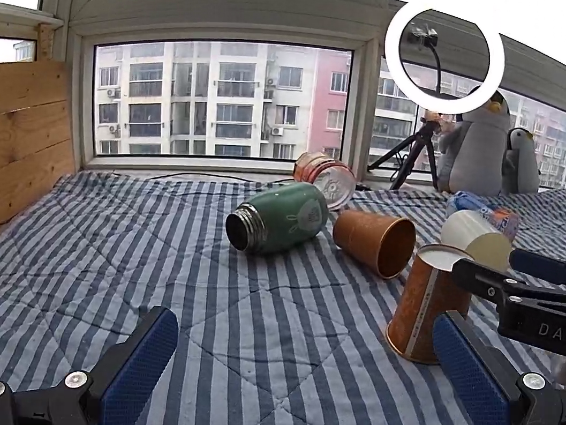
Input: If you traced a finger across the picture starting from its left side, would it hit the brown paper cup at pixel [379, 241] after the green flask?
Output: yes
Input: A pointer held at the brown paper cup should indicate the green flask. Which way in the image does it aim horizontally, right or left?
Output: left
